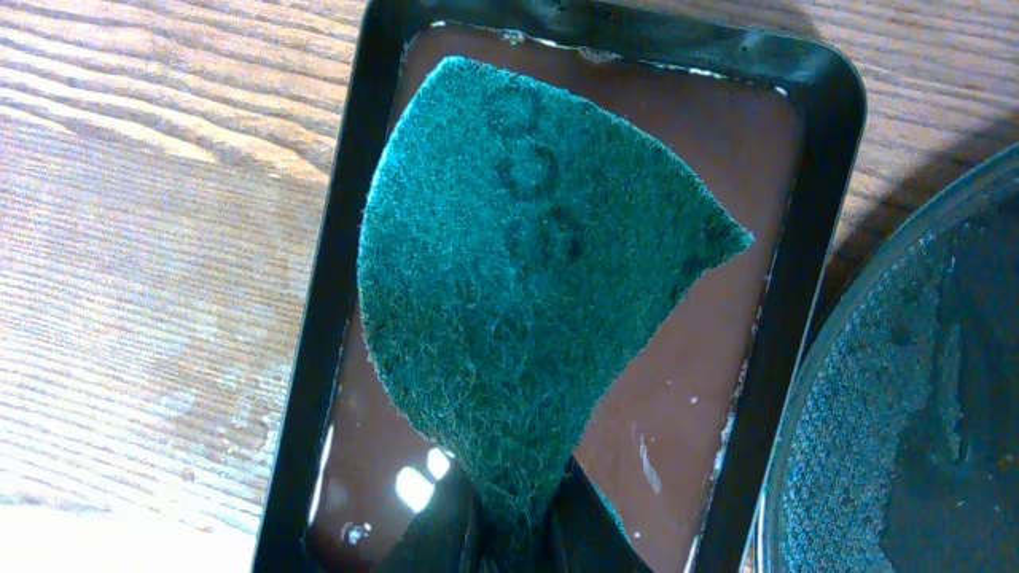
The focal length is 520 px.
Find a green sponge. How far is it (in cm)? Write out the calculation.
Position in the image: (546, 229)
Opposite edges: (406, 414), (618, 118)
Span in pixels = √((618 − 406)² + (414 − 118)²) = 364 px
Actual span ≈ 5.5 cm
Depth = focal length × actual span ÷ span in pixels = 520 × 5.5 ÷ 364 = 7.9 cm
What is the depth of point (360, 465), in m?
0.24
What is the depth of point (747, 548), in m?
0.19
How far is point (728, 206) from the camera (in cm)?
21.7
